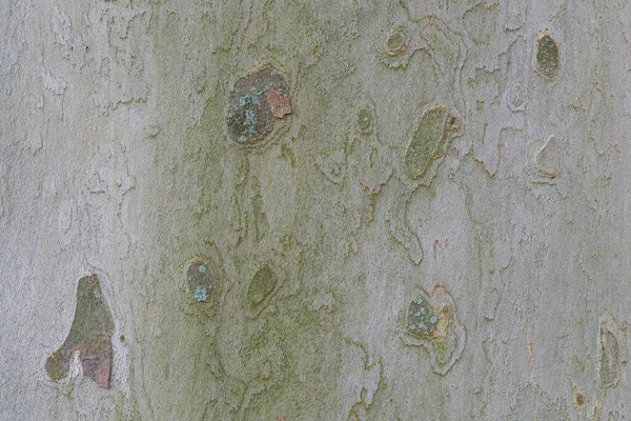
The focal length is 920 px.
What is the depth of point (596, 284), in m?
0.738
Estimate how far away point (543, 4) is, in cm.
71.3
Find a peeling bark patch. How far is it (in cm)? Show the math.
Pixel: (86, 336)
Endpoints: (83, 373), (96, 276)
Size in pixels = √((96 - 83)² + (373 - 276)²) = 98 px
Actual size ≈ 7.4 cm
Depth = focal length · actual size / size in pixels = 920 · 7.4 / 98 = 69.5 cm
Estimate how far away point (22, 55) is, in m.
0.712
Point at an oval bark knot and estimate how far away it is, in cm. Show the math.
Pixel: (258, 104)
Endpoints: (238, 142), (276, 69)
Size in pixels = √((276 - 238)² + (142 - 69)²) = 82 px
Actual size ≈ 6.1 cm
Depth = focal length · actual size / size in pixels = 920 · 6.1 / 82 = 68.4 cm
